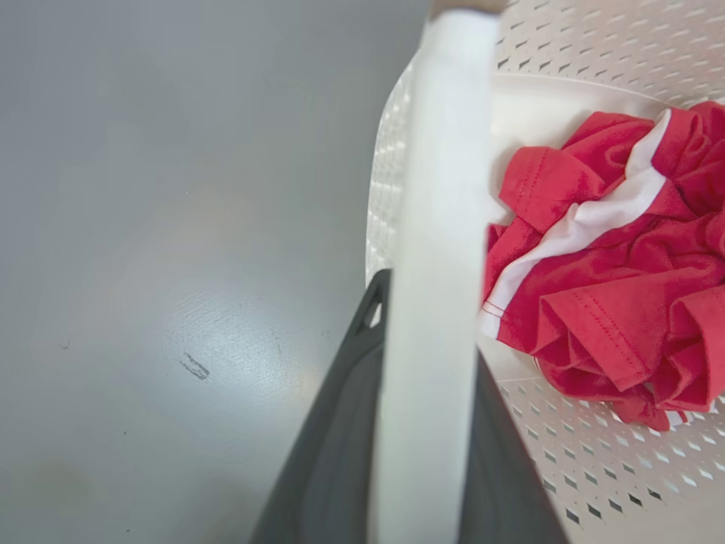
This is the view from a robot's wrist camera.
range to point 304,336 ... 21.5 centimeters
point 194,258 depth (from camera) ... 19.1 centimeters
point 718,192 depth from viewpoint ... 14.9 centimeters
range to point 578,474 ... 17.7 centimeters
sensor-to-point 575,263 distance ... 18.5 centimeters
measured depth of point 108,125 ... 17.8 centimeters
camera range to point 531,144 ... 19.5 centimeters
